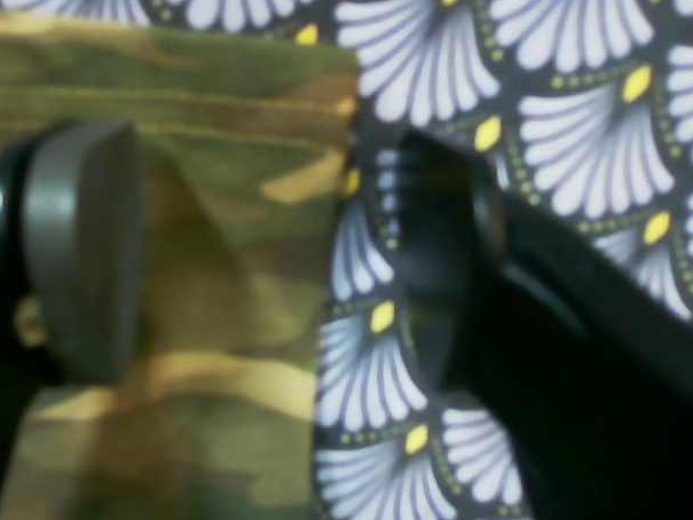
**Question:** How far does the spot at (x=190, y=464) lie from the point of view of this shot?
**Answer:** 13.0 cm

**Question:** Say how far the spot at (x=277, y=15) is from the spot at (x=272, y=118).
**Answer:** 1.8 cm

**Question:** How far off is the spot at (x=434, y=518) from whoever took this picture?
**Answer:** 13.9 cm

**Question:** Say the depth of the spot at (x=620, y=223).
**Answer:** 12.4 cm

